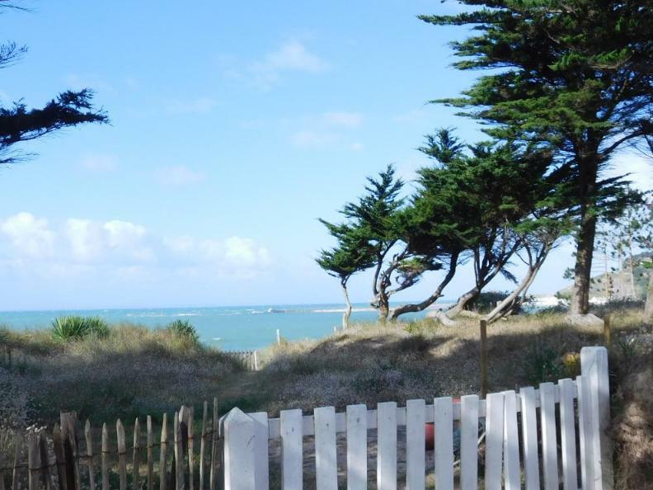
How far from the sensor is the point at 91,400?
11.2m

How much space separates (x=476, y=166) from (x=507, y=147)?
1.06 meters

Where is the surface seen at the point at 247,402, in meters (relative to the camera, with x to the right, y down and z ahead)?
(-1.37, 2.73, 12.11)

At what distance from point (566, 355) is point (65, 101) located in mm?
7567

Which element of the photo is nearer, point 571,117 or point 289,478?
point 289,478

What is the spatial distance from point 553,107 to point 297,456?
17458mm

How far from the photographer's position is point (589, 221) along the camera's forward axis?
21.1 m

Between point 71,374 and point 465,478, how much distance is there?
37.1 feet

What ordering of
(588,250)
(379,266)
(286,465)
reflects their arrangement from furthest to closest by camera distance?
1. (379,266)
2. (588,250)
3. (286,465)

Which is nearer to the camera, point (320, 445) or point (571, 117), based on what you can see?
point (320, 445)

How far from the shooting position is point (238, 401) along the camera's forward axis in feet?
40.2

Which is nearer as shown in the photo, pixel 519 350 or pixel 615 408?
pixel 615 408

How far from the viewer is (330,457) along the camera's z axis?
440cm

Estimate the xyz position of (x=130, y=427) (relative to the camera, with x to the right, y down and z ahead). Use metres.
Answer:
(-2.72, 2.54, 9.62)

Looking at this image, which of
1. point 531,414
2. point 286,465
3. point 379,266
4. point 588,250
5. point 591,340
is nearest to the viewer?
point 286,465

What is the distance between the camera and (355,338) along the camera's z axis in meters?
21.6

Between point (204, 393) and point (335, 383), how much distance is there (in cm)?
266

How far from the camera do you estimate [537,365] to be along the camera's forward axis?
26.6 ft

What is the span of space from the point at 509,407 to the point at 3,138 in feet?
27.4

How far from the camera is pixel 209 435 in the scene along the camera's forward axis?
14.1 ft

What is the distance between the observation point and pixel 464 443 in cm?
505

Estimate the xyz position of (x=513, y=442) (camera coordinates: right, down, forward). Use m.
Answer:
(1.39, 1.48, 5.28)

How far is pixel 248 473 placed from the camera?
418 centimetres
